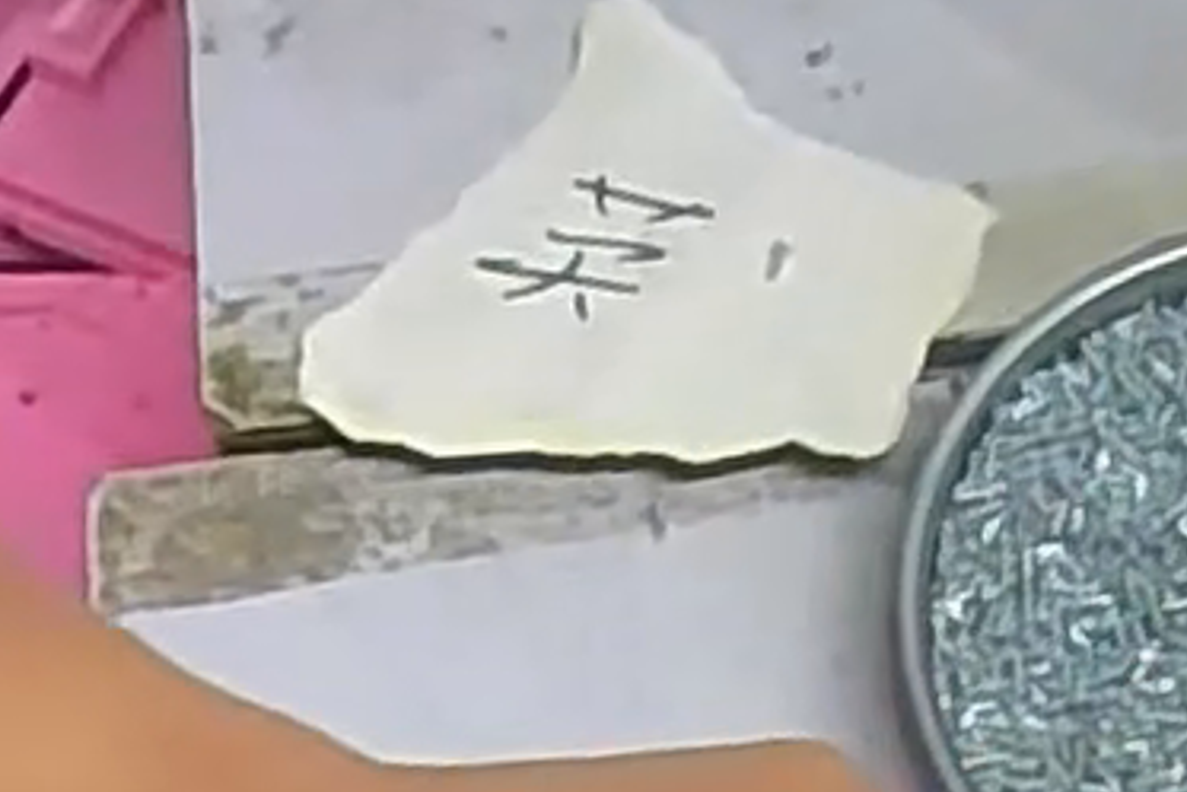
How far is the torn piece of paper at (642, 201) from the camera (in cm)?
37.1
